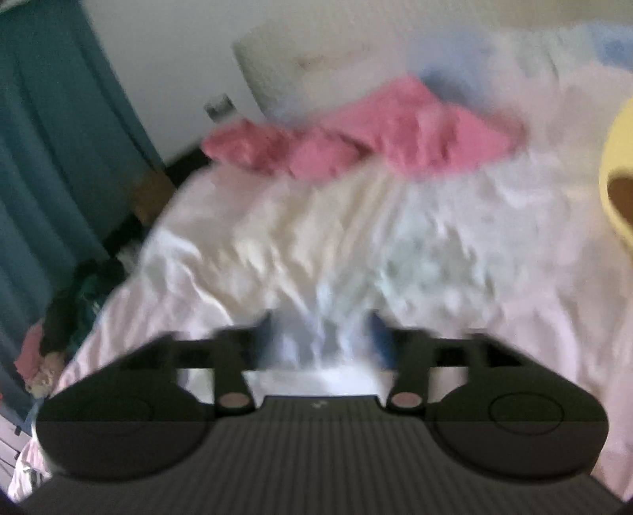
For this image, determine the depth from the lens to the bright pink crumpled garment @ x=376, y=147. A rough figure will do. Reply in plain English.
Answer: The image puts the bright pink crumpled garment @ x=376, y=147 at a depth of 52 centimeters.
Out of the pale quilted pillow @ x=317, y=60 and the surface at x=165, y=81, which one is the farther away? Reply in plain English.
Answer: Of the pale quilted pillow @ x=317, y=60 and the surface at x=165, y=81, the camera is farther from the surface at x=165, y=81.
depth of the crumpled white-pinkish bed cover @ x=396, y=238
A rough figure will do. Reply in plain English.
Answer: From the viewpoint of this photo, the crumpled white-pinkish bed cover @ x=396, y=238 is 36 centimeters away.
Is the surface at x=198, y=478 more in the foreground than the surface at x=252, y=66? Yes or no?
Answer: Yes.
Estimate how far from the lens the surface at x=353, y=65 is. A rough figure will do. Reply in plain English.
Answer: The distance from the camera to the surface at x=353, y=65 is 75 centimeters.
